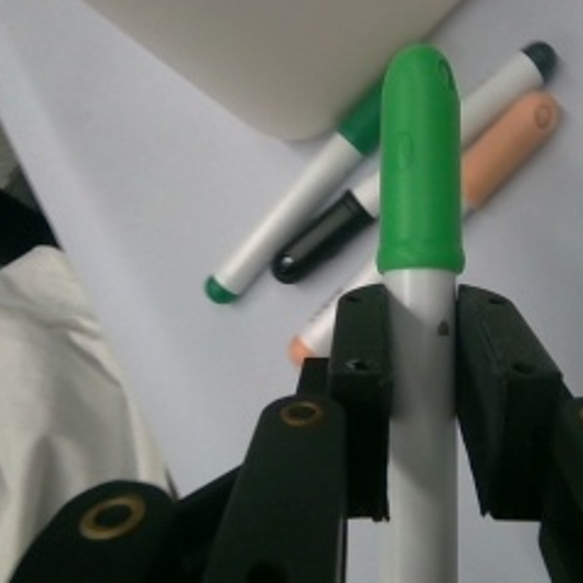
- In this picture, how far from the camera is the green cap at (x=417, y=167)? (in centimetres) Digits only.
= 9.8
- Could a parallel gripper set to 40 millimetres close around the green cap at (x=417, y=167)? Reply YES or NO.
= YES
